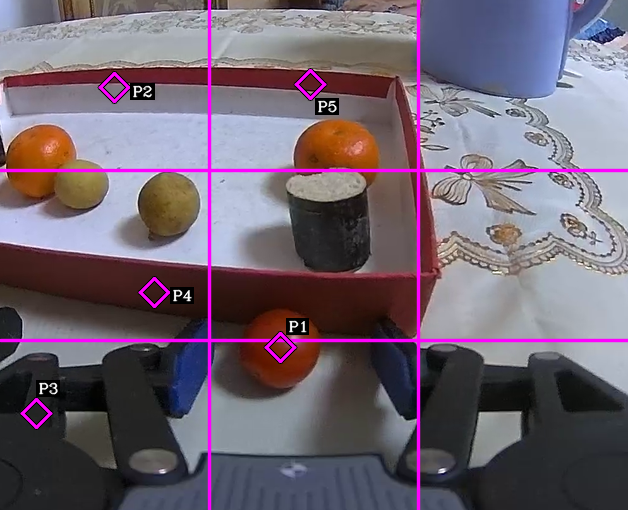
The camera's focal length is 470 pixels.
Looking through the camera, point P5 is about 30.1 cm away.
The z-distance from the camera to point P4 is 16.6 cm.
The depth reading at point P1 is 14.0 cm.
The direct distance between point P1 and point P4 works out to 5.7 cm.
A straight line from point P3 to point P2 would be 30.3 cm long.
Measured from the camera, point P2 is 31.0 cm away.
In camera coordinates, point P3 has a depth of 6.7 cm.
